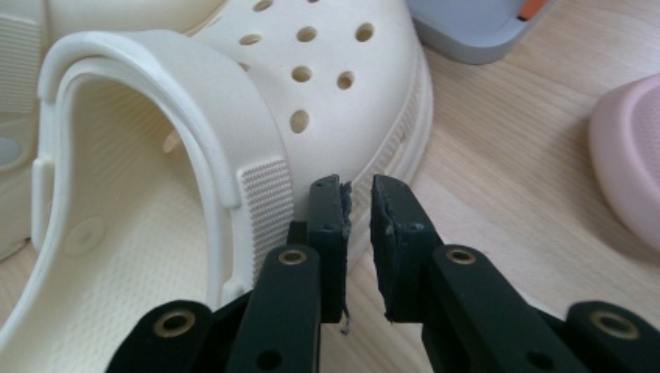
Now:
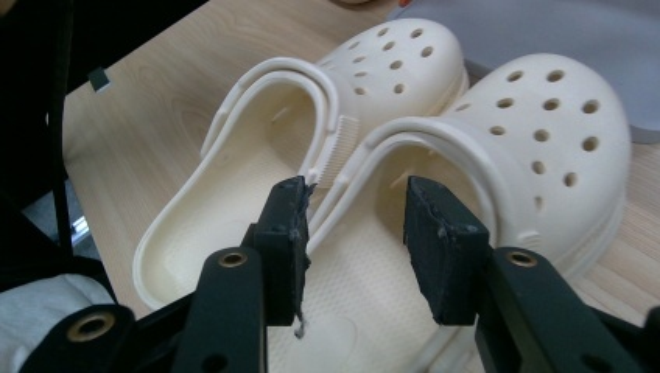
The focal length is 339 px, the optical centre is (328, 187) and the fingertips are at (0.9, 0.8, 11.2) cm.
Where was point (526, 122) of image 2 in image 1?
[287, 21]
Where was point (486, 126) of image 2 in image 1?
[237, 36]
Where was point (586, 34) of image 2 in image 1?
out of view
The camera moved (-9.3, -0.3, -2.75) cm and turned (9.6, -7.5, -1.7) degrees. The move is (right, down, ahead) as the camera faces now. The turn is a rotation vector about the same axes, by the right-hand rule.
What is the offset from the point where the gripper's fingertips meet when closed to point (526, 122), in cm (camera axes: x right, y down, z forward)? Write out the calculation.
In image 1: (287, 21)
Lens distortion: small
Without the rotation = (287, 21) rotated by (-9.6, 7.5, 1.7) degrees = (337, 87)
Shift in x = 337 - 526 = -189 px
Pixels from centre = 337 - 328 = 9 px
Depth = (focal length * move right - pixels from centre * move ahead) / shift = (339 * (-9.3) - 9 * (-2.75)) / (-189) = (-3152.7 - (-24.75)) / (-189) = -3127.95 / (-189) = 16.6 cm
Right of the camera = (x - centre x) * depth / focal length = (526 - 328) * 16.6 / 339 = 9.7 cm
Down from the camera = (y - centre y) * depth / focal length = (122 - 187) * 16.6 / 339 = -3.2 cm
Offset = (right, down, depth) - fingertips = (9.7, -3.2, 16.6) - (0.9, 0.8, 11.2) = (8.8, -4.0, 5.4) cm
Would the fingertips close on that exact spot? no
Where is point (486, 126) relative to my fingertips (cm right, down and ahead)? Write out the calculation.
In image 1: (237, 36)
Lens distortion: small
Without the rotation = (237, 36) rotated by (-9.6, 7.5, 1.7) degrees = (290, 101)
Shift in x = 290 - 486 = -196 px
Pixels from centre = 290 - 328 = -38 px
Depth = (focal length * move right - pixels from centre * move ahead) / shift = (339 * (-9.3) - (-38) * (-2.75)) / (-196) = (-3152.7 - 104.5) / (-196) = -3257.2 / (-196) = 16.6 cm
Right of the camera = (x - centre x) * depth / focal length = (486 - 328) * 16.6 / 339 = 7.7 cm
Down from the camera = (y - centre y) * depth / focal length = (126 - 187) * 16.6 / 339 = -3.0 cm
Offset = (right, down, depth) - fingertips = (7.7, -3.0, 16.6) - (0.9, 0.8, 11.2) = (6.8, -3.8, 5.4) cm
Would the fingertips close on that exact spot? no
